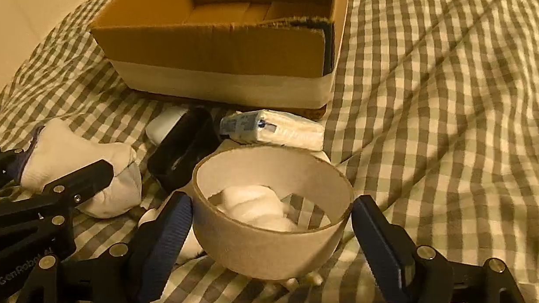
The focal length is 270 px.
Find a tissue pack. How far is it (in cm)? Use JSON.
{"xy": [273, 130], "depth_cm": 17.7}
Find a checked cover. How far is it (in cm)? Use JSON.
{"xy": [470, 117], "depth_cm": 17.7}
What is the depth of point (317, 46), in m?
0.166
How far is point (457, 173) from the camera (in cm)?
14.9
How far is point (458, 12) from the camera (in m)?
0.231
